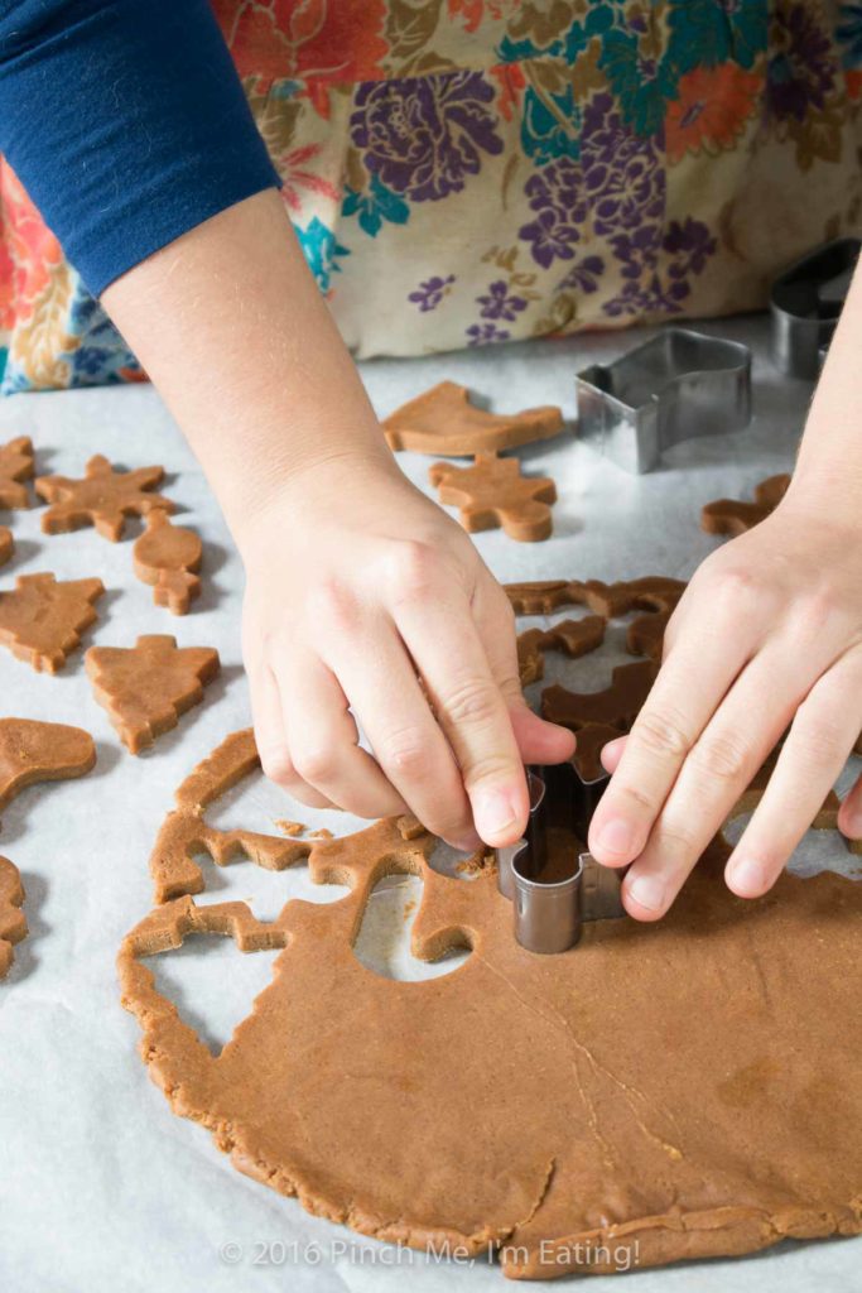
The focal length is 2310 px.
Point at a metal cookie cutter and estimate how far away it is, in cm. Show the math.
Position in the image: (569, 874)
Edges: (553, 951), (562, 763)
Size in pixels = sqrt((562 - 553)^2 + (951 - 763)^2) = 188 px
Actual size: about 5.5 cm
Depth = focal length * actual size / size in pixels = 2310 * 5.5 / 188 = 67.6 cm
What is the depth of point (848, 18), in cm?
90.0
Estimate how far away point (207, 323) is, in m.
0.73
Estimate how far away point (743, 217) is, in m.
0.95
